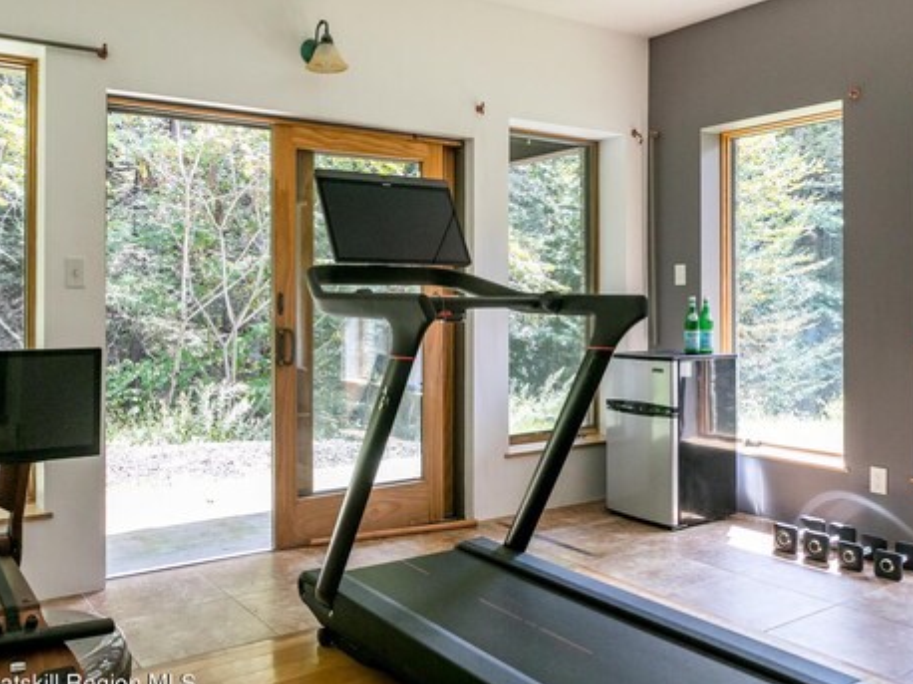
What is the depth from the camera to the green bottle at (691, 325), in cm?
468.8
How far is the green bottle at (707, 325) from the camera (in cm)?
467.2
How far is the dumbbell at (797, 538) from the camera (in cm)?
395.3
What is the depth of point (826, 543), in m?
3.854
